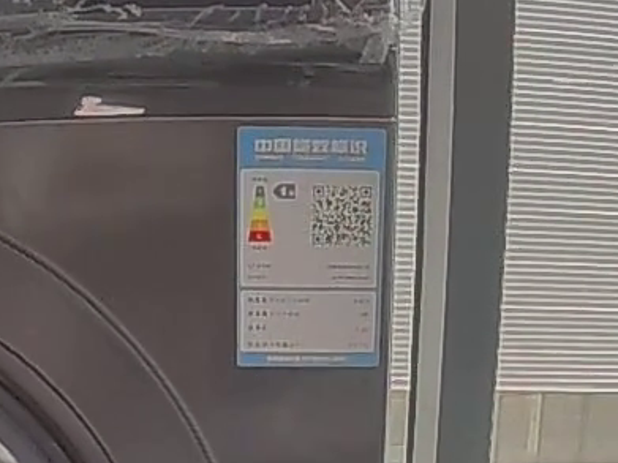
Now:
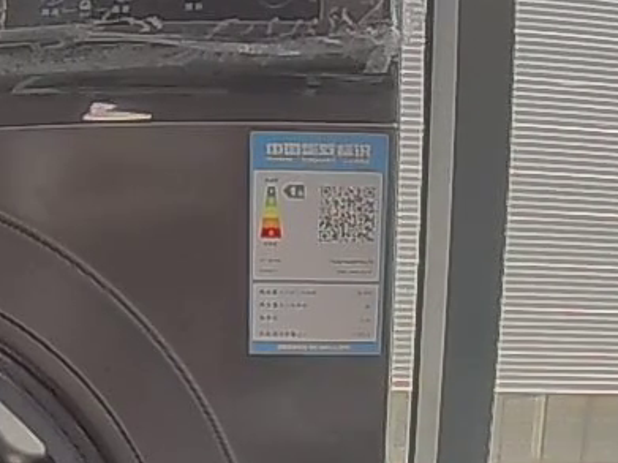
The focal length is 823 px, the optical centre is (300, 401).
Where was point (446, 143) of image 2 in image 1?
[444, 141]
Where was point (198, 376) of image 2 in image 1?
[183, 392]
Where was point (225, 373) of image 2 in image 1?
[212, 386]
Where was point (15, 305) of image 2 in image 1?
out of view
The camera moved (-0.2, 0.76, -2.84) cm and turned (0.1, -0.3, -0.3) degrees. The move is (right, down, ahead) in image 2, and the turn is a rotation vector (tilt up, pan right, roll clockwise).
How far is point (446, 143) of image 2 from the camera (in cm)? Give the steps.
Match in image 1: (444, 141)
Lens distortion: too large to triangulate
Depth by eye ≈ 90.4 cm
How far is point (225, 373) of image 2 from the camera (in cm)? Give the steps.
Match in image 1: (212, 386)
Lens distortion: small
With the camera's turn undone = (212, 386) rotated by (-0.1, 0.3, 0.3) degrees = (216, 387)
Disparity in y = 387 − 373 = 14 px
Pixels from centre = 387 − 401 = -14 px
Depth = (focal length × move down − pixels from centre × move ahead) / disparity = (823 × 0.76 − (-14) × (-2.84)) / 14 = (625.48 − 39.76) / 14 = 585.72 / 14 = 41.8 cm
